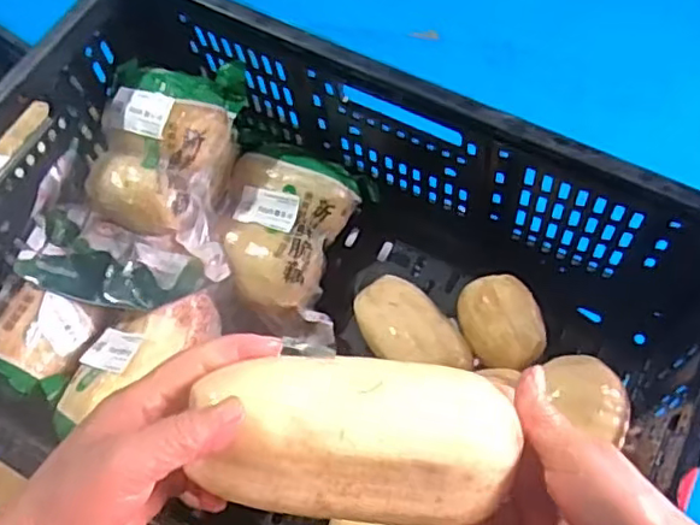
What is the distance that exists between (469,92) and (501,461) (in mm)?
1458

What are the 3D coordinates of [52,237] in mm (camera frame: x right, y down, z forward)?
(-280, -23, 689)

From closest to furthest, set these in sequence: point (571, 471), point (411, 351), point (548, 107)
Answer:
point (571, 471), point (411, 351), point (548, 107)

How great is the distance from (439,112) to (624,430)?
0.32 metres

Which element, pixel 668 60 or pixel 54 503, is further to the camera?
pixel 668 60

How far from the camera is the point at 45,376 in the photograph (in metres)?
0.66

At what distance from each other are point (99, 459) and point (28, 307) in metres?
0.38

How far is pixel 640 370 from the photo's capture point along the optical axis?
68.2 cm

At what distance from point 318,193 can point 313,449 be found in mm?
400

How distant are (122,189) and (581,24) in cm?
153.8

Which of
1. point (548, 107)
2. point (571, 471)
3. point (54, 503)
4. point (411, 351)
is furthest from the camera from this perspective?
point (548, 107)

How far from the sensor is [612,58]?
1.81 m

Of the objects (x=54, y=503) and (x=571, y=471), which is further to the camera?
(x=571, y=471)

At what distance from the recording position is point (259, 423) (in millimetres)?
343

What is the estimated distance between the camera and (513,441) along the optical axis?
0.37m

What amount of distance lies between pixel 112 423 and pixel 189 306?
34.3cm

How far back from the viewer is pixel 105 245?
27.09 inches

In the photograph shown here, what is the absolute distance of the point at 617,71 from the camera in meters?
1.79

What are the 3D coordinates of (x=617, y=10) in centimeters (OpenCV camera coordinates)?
(70.9, -66.9, 186.4)

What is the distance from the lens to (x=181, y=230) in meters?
0.68

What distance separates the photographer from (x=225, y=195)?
0.74 m

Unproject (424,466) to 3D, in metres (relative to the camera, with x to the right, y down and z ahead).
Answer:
(0.038, 0.103, 0.358)
